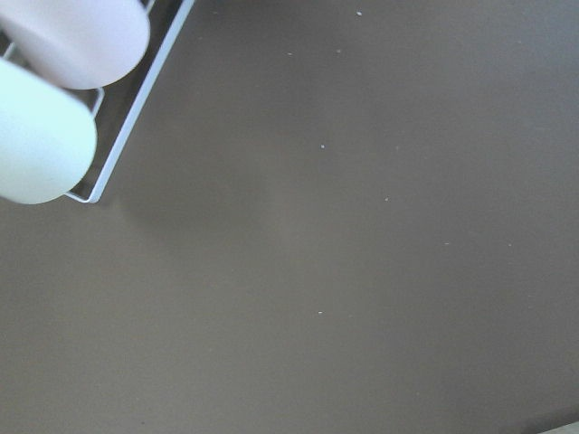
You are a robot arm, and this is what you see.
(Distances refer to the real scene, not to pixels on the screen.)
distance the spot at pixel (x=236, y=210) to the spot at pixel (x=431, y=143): 16.8 centimetres
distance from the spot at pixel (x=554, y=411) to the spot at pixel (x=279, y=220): 27.6 centimetres
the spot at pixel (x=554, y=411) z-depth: 34.4 centimetres
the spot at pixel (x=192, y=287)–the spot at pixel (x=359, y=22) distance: 25.4 centimetres
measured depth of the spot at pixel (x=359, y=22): 34.2 centimetres
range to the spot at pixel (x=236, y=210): 34.1 centimetres
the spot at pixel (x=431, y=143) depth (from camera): 34.3 centimetres
